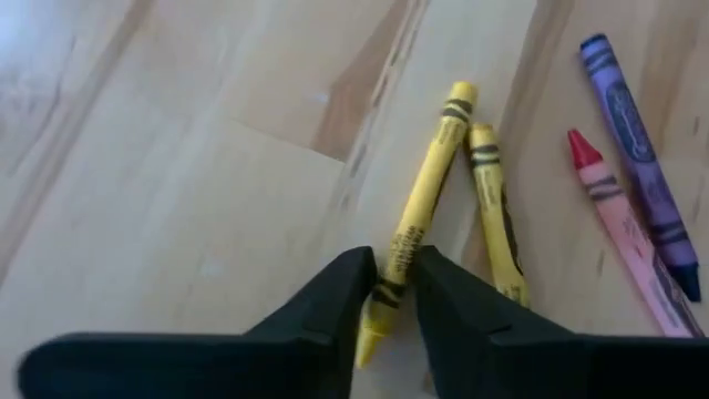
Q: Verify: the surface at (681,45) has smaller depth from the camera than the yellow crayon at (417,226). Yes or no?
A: no
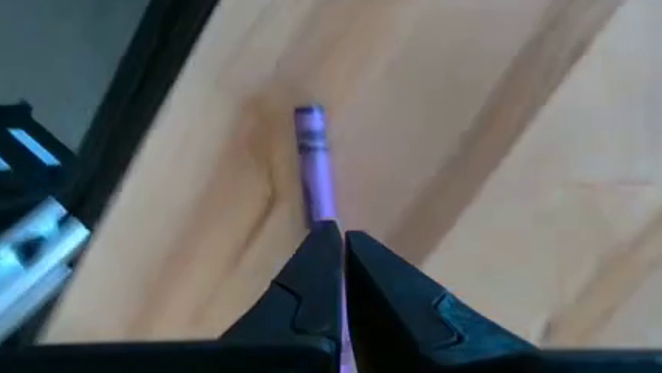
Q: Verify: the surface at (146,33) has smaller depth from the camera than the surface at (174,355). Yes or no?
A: no
